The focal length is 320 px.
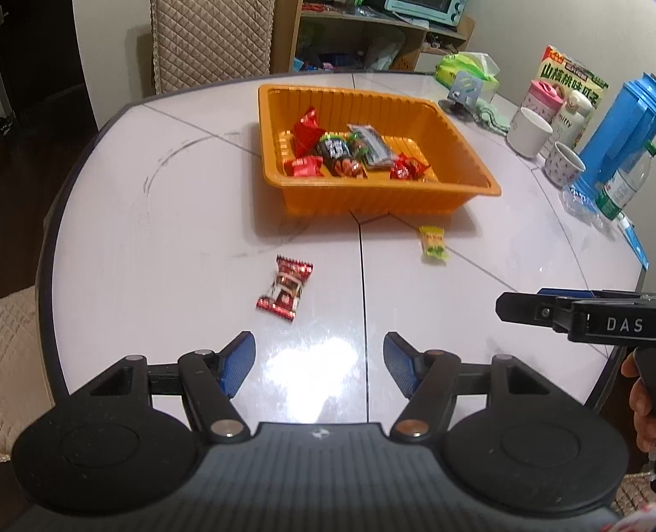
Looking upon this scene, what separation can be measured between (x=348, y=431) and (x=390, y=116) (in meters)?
0.471

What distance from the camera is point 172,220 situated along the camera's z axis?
31.0cm

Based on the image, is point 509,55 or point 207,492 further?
point 509,55

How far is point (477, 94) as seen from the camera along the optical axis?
1.748ft

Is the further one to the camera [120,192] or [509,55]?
[509,55]

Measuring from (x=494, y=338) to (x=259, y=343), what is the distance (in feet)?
0.789

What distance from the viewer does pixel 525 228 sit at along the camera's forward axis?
41.6cm

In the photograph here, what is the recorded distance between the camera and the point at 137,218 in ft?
0.993

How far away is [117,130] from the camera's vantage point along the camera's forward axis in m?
0.383

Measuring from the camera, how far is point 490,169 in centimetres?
48.5

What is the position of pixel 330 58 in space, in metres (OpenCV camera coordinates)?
(0.016, -0.920, 1.183)

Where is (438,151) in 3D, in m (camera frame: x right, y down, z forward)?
(0.164, -0.169, 0.424)

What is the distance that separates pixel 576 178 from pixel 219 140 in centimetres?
67.1

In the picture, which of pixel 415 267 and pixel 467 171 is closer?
pixel 415 267

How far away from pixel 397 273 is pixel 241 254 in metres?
0.161

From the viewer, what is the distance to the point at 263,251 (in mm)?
310

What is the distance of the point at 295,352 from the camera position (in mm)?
260

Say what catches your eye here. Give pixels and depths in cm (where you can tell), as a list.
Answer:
- red wrapped candy [285,287]: 27.4 cm
- orange tray [371,196]: 32.9 cm
- tabletop [159,230]: 30.0 cm
- blue jug [621,133]
- yellow-green candy [433,243]: 33.9 cm
